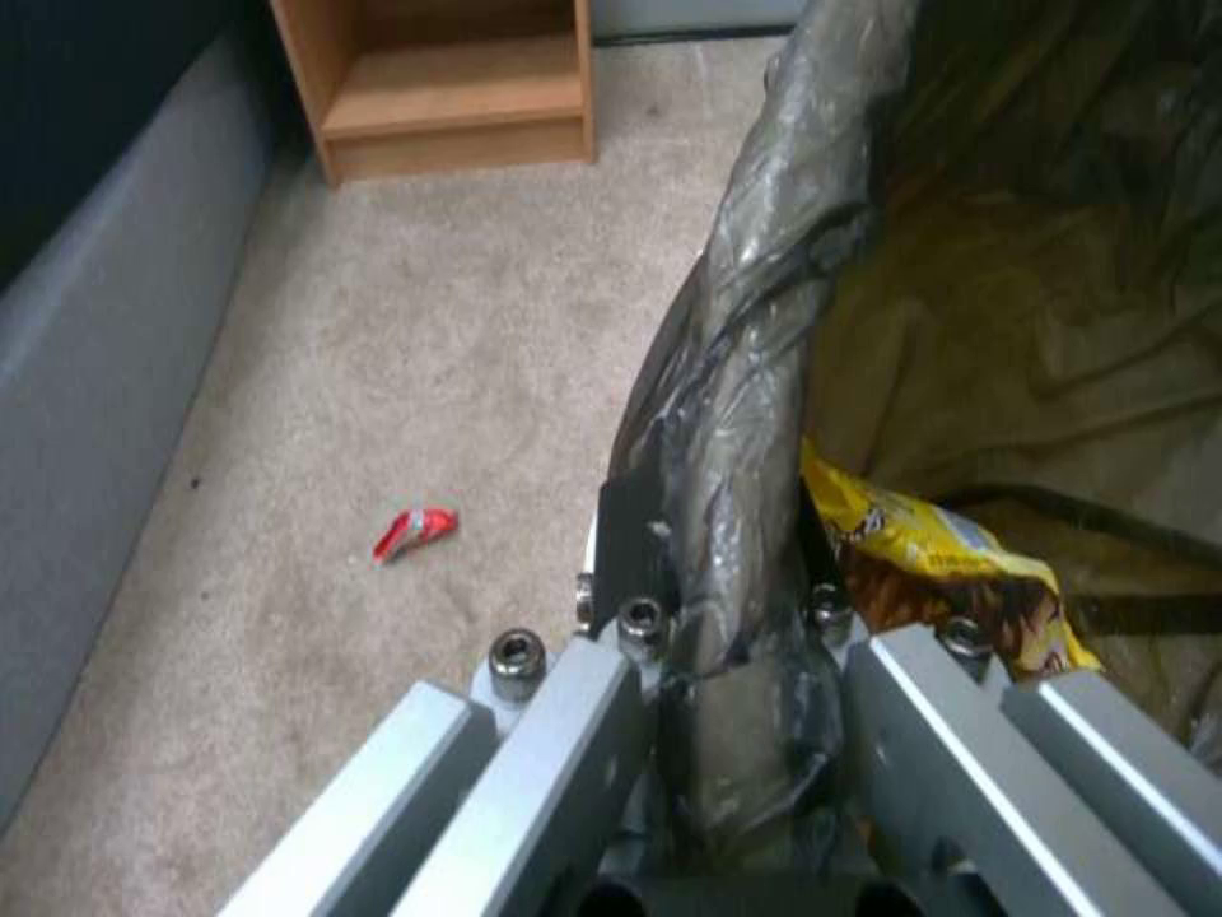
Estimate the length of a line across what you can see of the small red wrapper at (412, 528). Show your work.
Actual span ~ 7.3 cm
Opposite edges: (375, 545), (452, 510)
Span in the image = sqrt((452 - 375)**2 + (545 - 510)**2) = 85 px
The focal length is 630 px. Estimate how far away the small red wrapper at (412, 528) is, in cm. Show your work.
Depth = focal length * actual span / span in the image = 630 * 7.3 / 85 = 54.1 cm
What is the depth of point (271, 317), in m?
0.762
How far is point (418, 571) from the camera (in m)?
0.566
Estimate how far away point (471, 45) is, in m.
0.986
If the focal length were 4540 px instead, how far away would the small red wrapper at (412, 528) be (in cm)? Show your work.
Depth = focal length * actual span / span in the image = 4540 * 7.3 / 85 = 389.9 cm
